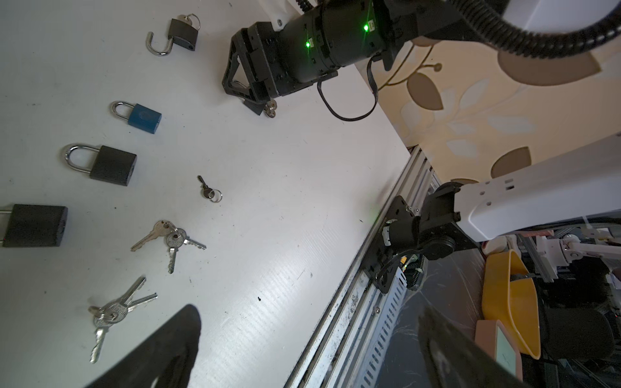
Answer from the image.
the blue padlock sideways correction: Left: 18 centimeters.
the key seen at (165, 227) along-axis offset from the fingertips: 13 centimeters.
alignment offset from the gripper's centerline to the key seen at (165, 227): Left: 15 centimeters, down: 5 centimeters.
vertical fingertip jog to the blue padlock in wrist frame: Up: 5 centimeters.
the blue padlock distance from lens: 24 centimeters.
